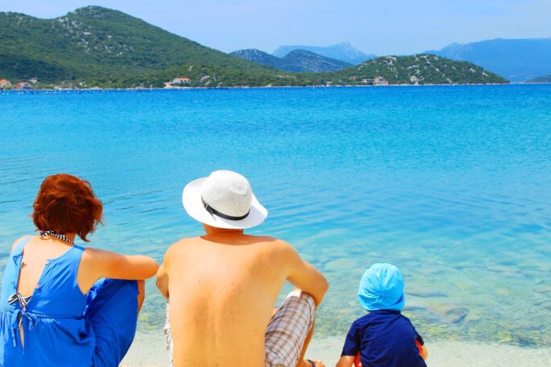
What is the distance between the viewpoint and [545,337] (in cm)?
579

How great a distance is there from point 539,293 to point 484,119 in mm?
34224

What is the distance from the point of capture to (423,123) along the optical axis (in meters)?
36.8

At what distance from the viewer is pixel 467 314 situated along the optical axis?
6.34 m

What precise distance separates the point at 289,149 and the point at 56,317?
19911 millimetres

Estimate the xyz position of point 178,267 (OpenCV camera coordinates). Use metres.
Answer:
(-0.53, 0.46, 3.39)

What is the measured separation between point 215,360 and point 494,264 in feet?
18.8

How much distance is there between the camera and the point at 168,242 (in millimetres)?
8835

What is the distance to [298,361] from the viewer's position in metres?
4.06

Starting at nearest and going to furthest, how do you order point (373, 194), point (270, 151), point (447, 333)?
point (447, 333) < point (373, 194) < point (270, 151)

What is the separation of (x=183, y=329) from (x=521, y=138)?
2593cm

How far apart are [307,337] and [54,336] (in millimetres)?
1518

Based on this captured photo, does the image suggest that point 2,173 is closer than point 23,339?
No

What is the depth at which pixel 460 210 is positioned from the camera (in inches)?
455

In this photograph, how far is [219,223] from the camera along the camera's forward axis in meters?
3.38

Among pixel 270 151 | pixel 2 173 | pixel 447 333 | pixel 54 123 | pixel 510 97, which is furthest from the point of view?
pixel 510 97

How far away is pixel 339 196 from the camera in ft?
42.5

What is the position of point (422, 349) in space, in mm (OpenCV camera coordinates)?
(871, 985, 3730)

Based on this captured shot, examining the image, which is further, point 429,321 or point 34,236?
point 429,321

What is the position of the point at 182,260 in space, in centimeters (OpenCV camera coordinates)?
(-51, 42, 338)

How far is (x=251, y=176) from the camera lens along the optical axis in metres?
16.3

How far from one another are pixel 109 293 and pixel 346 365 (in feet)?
4.95
